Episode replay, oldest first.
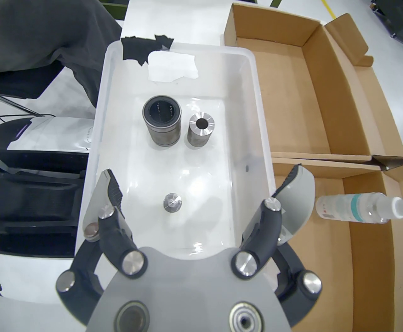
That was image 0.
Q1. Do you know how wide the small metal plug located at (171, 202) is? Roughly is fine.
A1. 1 inch or so.

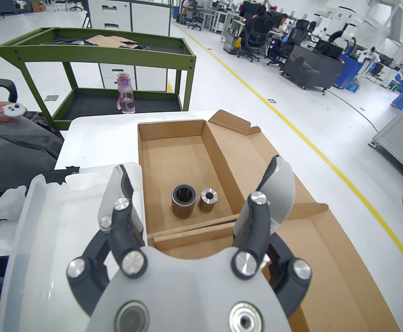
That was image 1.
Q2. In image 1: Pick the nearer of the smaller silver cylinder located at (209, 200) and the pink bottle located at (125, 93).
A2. Should be the smaller silver cylinder.

